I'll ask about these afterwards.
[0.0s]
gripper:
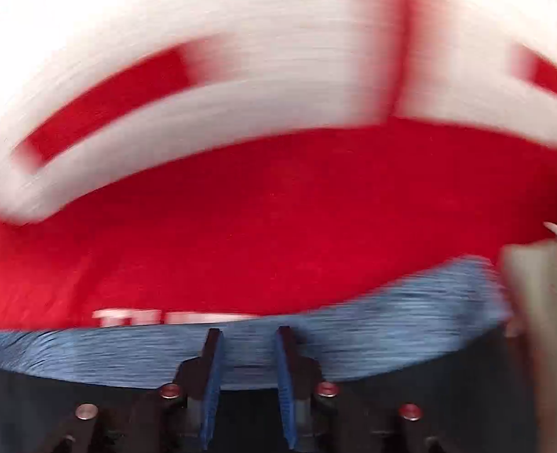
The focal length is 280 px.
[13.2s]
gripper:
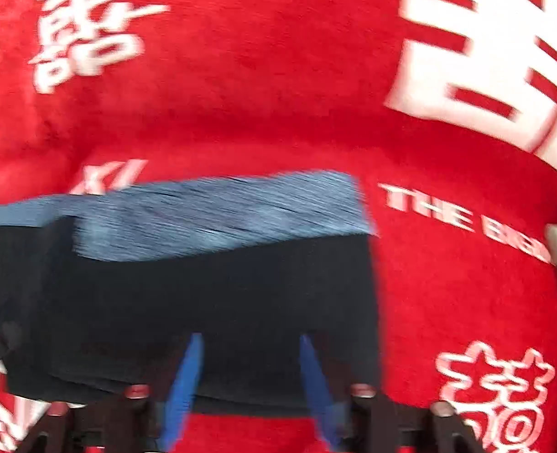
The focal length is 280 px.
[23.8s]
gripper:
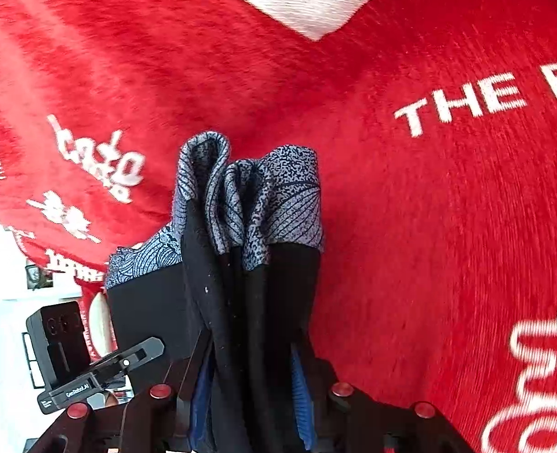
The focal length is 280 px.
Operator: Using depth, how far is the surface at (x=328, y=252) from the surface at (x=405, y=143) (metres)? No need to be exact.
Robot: 0.09 metres
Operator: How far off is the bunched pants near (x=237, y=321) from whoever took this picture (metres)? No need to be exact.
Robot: 0.11 metres
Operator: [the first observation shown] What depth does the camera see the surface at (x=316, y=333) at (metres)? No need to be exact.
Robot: 0.12 metres
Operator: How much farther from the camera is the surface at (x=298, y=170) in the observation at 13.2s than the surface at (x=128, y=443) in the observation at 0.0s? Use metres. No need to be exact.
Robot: 0.20 metres
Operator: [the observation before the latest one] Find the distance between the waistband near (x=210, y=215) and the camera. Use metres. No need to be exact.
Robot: 0.21 metres
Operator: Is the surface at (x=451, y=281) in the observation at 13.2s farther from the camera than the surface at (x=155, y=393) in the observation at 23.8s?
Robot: yes
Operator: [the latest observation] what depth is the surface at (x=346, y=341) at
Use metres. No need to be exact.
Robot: 0.17 metres
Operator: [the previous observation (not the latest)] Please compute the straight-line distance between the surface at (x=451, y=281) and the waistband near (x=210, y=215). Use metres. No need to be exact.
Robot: 0.20 metres
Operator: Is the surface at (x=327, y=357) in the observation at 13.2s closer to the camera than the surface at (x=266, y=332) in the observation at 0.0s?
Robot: yes
